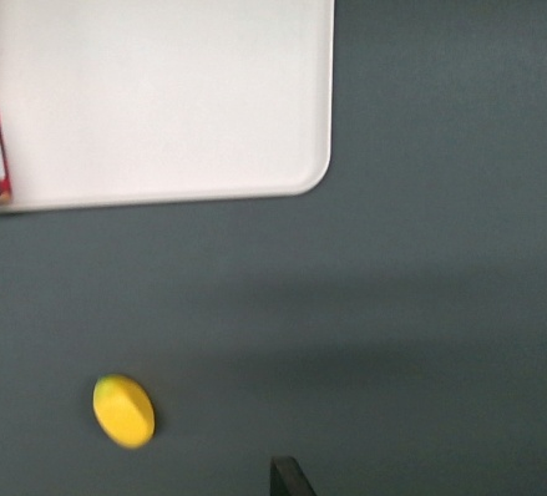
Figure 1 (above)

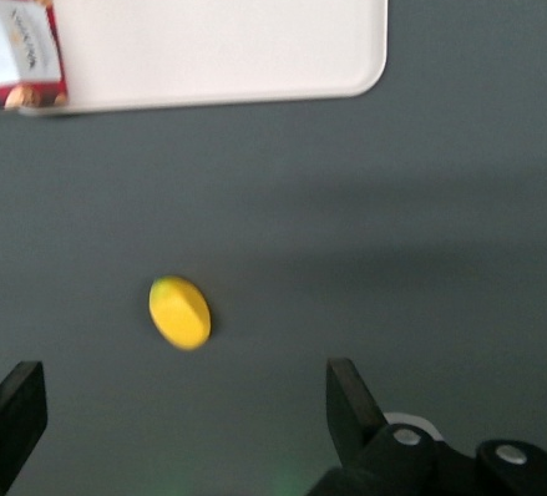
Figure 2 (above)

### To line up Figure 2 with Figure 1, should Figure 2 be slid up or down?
down

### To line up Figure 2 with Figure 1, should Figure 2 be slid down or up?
down

